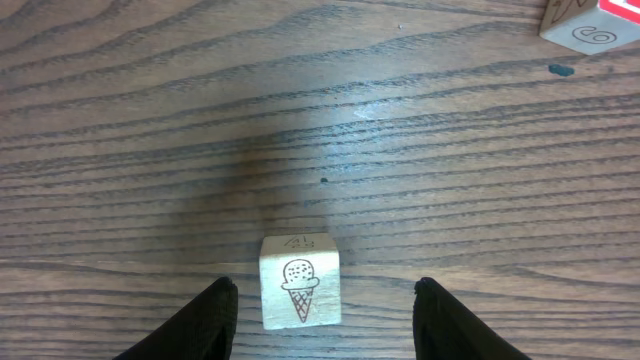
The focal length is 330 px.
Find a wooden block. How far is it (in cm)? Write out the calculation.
Pixel: (298, 256)
Edge pixels: (261, 283), (339, 278)
Span in the image = √((339 - 261)² + (283 - 278)²) = 78 px
Real span ≈ 2.9 cm
Depth = focal length × real span / span in the image = 330 × 2.9 / 78 = 12.3 cm
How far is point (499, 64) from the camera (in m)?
0.15
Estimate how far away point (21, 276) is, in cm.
14.1
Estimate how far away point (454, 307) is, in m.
0.07
